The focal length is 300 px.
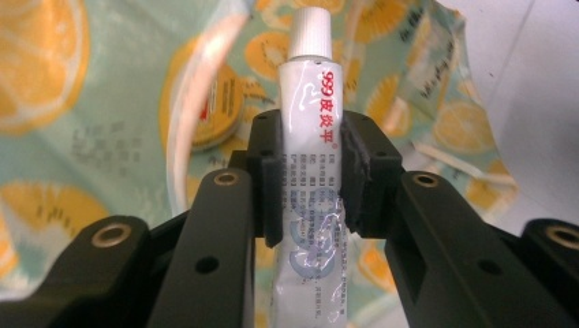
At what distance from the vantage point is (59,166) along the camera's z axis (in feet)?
0.624

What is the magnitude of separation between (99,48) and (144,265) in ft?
0.738

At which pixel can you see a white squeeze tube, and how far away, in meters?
(310, 137), 0.100 meters

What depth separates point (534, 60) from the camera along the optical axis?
291 mm

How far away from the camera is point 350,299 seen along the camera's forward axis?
18.4cm

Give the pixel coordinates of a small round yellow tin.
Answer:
(215, 114)

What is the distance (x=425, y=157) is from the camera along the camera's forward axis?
0.764 ft

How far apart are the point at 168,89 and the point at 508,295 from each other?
0.227 meters

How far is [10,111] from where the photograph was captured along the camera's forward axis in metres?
0.196

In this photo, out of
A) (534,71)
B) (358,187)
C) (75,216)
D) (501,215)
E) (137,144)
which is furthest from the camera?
(534,71)

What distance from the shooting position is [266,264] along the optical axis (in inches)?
7.23

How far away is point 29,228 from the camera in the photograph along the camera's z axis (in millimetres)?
174

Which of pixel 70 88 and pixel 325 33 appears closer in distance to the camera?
pixel 325 33

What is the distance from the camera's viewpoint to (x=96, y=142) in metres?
0.198

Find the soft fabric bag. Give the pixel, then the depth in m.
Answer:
(82, 137), 0.198 m

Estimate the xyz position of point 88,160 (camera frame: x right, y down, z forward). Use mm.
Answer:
(-132, -2, 193)

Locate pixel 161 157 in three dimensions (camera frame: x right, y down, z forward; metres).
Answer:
(-0.087, -0.004, 0.201)

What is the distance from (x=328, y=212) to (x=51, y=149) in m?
0.195

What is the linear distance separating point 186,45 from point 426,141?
20.7 cm

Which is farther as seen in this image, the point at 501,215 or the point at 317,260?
the point at 501,215
